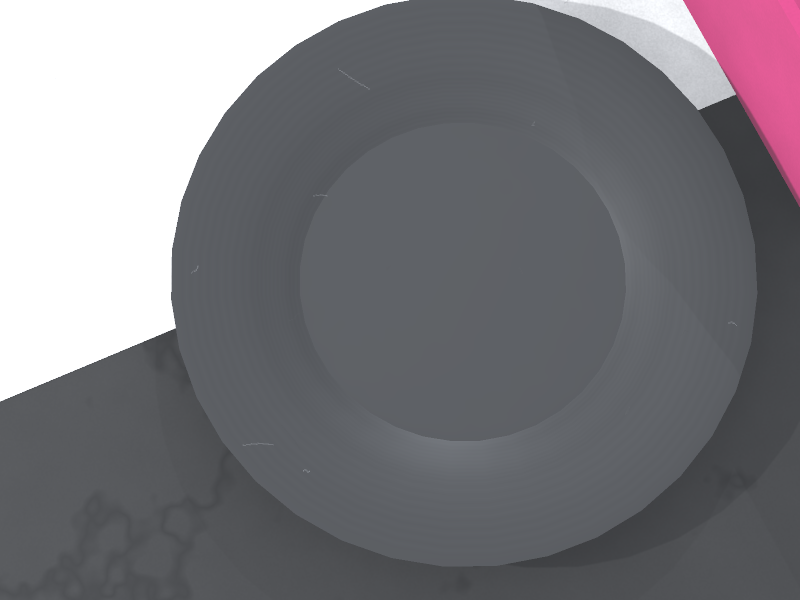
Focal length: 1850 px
Looking through the camera, the spot at pixel 513,538 is about 555 mm away.
The plate seen at 463,281 appears at a camera distance of 582 mm.
From where the picture was taken, the spot at pixel 84,74 is about 600 mm away.
The spot at pixel 430,546 sits 554 mm from the camera.
The distance between the camera and the spot at pixel 217,201 comes out to 577 mm.
The spot at pixel 471,116 appears at a camera distance of 592 mm.
Seen from the camera, the spot at pixel 230,553 lies at a depth of 568 mm.
The straight-line distance between the plate seen at 463,281 and the spot at pixel 155,336 is 98 mm.
